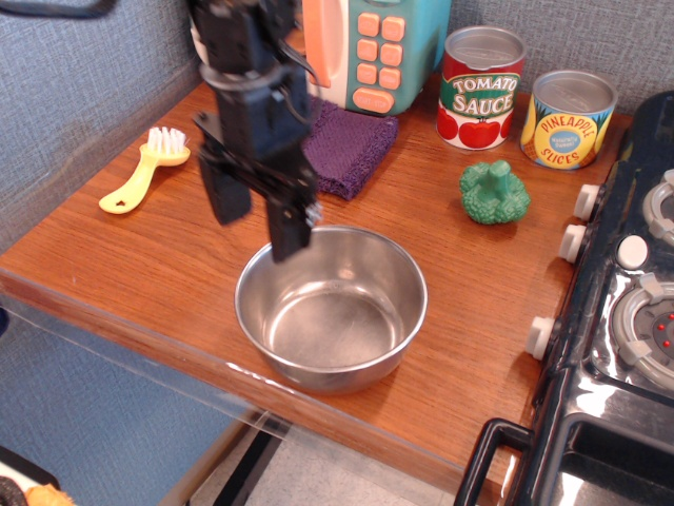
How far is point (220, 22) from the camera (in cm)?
30.6
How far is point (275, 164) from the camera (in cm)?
33.8
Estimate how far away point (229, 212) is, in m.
0.407
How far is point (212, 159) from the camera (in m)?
0.379
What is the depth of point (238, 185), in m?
0.402
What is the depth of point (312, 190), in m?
0.351
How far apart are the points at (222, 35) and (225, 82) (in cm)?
2.2
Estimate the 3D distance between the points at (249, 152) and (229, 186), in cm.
5.9
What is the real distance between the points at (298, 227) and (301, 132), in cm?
5.4
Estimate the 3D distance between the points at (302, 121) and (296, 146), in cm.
1.7
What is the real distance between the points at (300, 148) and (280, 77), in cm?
3.9
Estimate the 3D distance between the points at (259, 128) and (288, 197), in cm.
4.0
